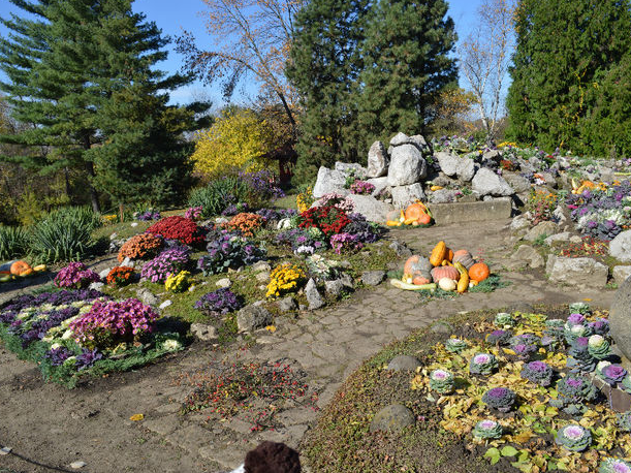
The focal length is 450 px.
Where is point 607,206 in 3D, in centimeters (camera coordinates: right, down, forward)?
(478, -50, 749)

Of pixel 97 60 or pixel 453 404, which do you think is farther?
pixel 97 60

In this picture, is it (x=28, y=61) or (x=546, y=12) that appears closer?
(x=546, y=12)

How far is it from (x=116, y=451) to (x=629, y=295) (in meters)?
4.02

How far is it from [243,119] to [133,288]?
14.2 m

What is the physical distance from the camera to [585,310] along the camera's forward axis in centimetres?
451

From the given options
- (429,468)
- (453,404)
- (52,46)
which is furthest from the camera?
(52,46)

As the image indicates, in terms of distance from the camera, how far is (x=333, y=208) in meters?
9.23

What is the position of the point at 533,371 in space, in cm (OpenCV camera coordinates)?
(163, 101, 342)

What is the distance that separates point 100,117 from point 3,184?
29.4ft

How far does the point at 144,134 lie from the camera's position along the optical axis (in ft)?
52.9

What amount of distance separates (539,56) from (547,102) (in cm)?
165

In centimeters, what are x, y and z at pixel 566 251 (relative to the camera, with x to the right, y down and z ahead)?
(381, 23, 693)

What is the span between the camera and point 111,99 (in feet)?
55.6

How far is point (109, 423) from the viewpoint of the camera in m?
3.93

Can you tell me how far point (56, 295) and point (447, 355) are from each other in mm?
5820

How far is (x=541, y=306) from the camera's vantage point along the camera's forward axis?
5326 millimetres

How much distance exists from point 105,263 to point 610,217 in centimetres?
940

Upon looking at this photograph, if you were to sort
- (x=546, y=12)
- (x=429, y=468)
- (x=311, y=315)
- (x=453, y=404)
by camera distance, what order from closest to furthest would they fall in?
1. (x=429, y=468)
2. (x=453, y=404)
3. (x=311, y=315)
4. (x=546, y=12)

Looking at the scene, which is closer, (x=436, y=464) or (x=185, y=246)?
(x=436, y=464)

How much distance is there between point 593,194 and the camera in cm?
834

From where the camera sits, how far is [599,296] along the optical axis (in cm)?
585

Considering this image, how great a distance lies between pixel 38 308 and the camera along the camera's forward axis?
21.0 ft
